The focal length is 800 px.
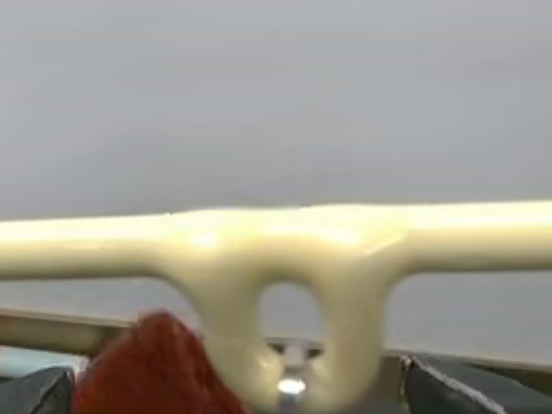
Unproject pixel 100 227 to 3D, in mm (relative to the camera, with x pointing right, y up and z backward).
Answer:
(-22, -3, -98)

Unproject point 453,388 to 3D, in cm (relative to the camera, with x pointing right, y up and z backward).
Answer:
(2.0, -2.1, -9.0)

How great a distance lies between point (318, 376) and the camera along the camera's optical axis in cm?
9.0

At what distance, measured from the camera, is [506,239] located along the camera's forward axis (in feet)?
0.28

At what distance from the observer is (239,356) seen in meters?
0.09

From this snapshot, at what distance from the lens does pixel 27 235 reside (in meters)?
0.10

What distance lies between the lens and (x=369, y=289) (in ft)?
0.27

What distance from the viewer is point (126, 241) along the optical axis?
0.09 m

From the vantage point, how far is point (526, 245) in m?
0.08

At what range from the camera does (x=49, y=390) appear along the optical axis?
0.08m

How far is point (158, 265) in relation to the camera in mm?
85
